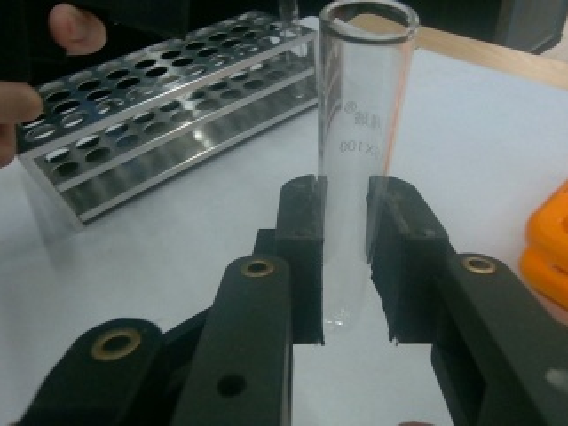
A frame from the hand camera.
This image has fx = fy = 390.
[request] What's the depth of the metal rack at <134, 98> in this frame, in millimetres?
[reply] 281
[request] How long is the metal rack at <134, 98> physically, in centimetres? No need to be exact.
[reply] 24
